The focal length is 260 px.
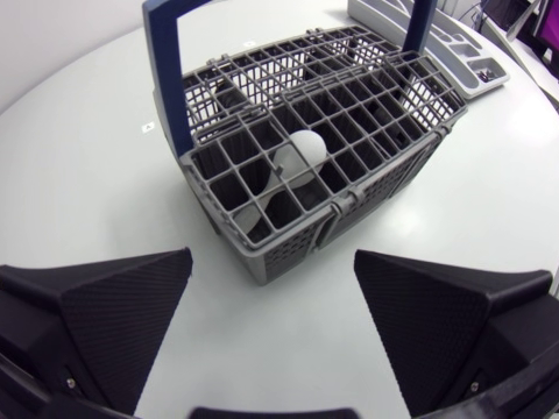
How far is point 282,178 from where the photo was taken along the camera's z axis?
0.140 meters

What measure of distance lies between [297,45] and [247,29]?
307mm

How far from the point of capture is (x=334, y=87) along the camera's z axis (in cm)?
16.6

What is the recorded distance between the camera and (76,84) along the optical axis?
1.172ft

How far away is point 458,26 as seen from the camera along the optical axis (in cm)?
43.1

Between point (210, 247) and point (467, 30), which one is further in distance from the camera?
point (467, 30)

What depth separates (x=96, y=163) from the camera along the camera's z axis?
27.9cm

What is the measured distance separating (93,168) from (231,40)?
1.051 feet

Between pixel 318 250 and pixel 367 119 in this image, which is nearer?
pixel 367 119

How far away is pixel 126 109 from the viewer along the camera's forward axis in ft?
1.046

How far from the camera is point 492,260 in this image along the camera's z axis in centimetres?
23.5

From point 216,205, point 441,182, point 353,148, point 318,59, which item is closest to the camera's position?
point 216,205

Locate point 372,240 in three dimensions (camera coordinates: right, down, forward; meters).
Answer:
(0.091, 0.031, 0.247)

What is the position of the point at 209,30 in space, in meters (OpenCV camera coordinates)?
(-0.138, -0.348, 0.418)

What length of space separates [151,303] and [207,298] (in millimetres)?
151

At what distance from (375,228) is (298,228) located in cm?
15.4

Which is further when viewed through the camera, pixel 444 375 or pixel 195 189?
pixel 195 189

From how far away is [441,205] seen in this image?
265 mm

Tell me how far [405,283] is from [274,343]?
0.528 ft

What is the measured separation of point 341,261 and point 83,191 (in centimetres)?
30.8

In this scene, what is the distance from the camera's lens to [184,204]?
259mm

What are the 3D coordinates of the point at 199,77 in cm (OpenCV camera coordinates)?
(-6.1, -10.1, 17.8)

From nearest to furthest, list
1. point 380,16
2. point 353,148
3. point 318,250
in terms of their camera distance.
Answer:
1. point 353,148
2. point 318,250
3. point 380,16
